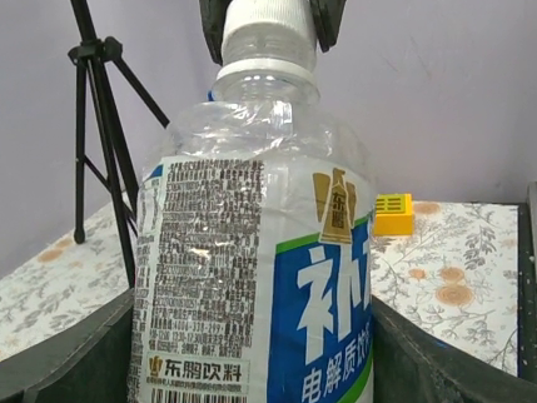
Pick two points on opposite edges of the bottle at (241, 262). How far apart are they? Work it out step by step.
Physical size: about 5.5 cm
Edges: (136, 262), (369, 263)
Size in the image = sqrt((369 - 136)^2 + (263 - 262)^2) = 233 px
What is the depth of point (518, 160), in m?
0.723
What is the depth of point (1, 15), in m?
0.745
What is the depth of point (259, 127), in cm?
11.4
